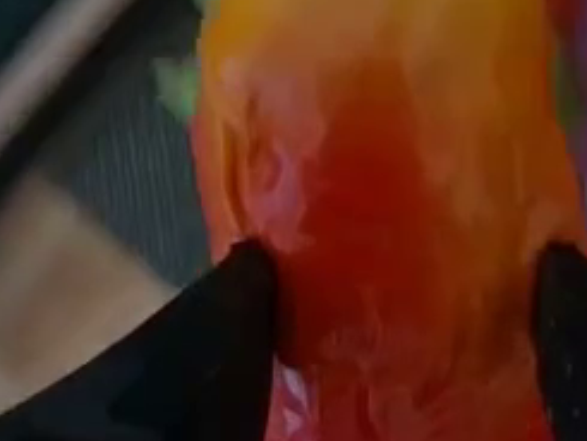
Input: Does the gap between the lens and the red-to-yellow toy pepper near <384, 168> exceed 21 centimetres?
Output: No
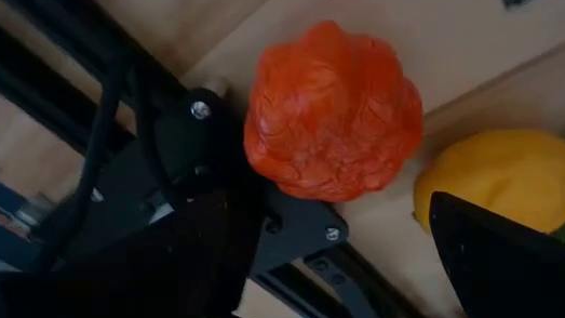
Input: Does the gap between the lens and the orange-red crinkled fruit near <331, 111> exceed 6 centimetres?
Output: Yes
